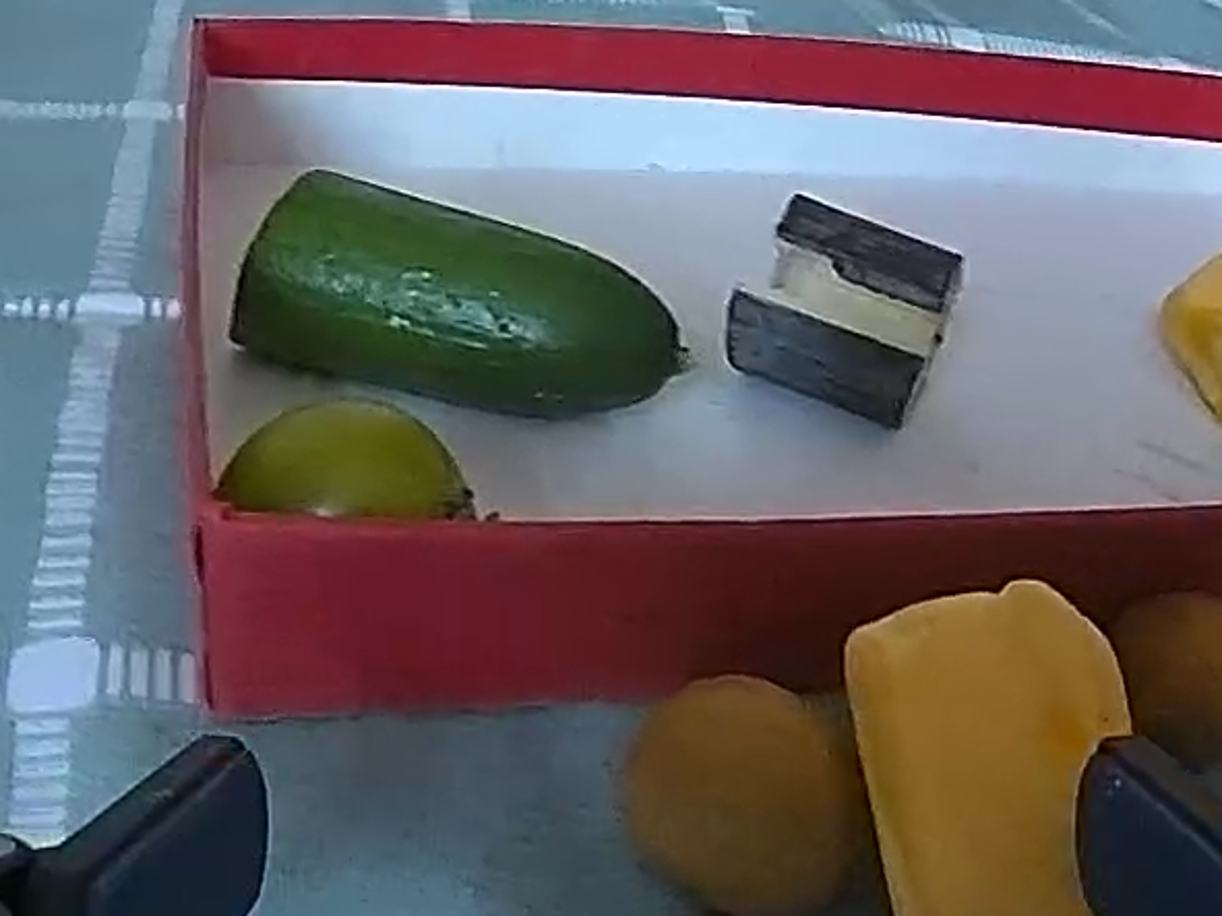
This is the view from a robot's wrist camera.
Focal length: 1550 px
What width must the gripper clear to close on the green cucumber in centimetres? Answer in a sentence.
From the image, the width of the green cucumber is estimated at 3.1 centimetres.
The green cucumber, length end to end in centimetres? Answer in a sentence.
The estimated length of the green cucumber is 7.4 centimetres.
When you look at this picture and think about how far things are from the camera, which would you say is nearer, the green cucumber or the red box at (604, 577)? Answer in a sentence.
Between the green cucumber and the red box at (604, 577), the one closer to the camera is the red box.
